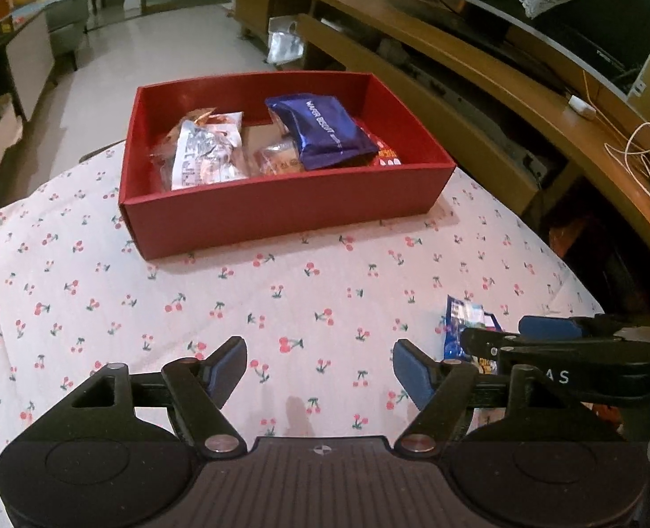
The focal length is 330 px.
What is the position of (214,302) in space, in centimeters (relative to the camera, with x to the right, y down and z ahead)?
(-8.4, 2.9, 24.1)

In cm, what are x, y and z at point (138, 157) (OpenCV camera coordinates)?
(-16.2, -9.4, 24.7)

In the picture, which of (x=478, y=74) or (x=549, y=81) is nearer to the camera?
(x=478, y=74)

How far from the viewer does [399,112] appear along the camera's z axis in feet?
1.120

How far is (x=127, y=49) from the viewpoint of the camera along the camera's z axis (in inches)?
46.09

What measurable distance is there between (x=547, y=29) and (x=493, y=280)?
1.648ft

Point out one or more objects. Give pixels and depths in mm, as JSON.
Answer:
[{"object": "dark blue pack", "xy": [323, 131], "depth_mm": 287}, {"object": "silver-white pack", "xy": [203, 160], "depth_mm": 234}, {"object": "cherry-print tablecloth", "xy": [190, 302], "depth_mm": 237}, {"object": "wooden TV console", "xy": [479, 80], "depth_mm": 348}, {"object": "red box", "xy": [278, 205], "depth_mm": 252}]

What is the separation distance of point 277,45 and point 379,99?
2.290ft

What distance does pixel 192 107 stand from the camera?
1.068 feet

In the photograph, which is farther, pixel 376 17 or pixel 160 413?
pixel 376 17

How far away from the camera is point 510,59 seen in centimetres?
44.0

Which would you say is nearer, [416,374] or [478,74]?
[416,374]

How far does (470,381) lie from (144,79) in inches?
53.32

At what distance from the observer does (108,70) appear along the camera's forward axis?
1.014 meters

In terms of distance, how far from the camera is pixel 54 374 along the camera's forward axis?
0.177 meters

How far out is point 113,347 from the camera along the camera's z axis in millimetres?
203

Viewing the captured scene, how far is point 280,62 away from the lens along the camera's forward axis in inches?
32.84

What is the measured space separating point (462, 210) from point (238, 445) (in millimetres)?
359
